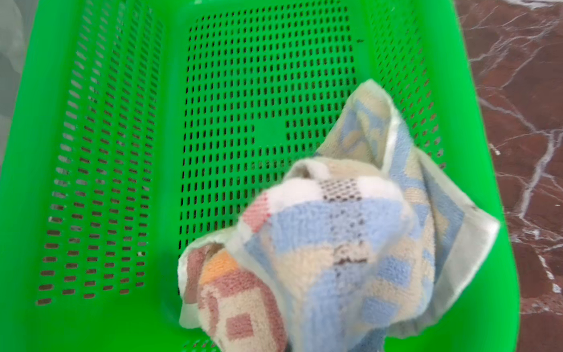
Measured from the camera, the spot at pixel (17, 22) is 12.8 inches away.
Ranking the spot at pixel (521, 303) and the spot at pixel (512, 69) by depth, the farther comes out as the spot at pixel (512, 69).
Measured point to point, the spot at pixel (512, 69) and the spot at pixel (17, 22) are 19.4 inches apart.
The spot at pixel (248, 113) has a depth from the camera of 10.4 inches.
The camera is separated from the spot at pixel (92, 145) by 8.4 inches.
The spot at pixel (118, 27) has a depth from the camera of 9.9 inches.
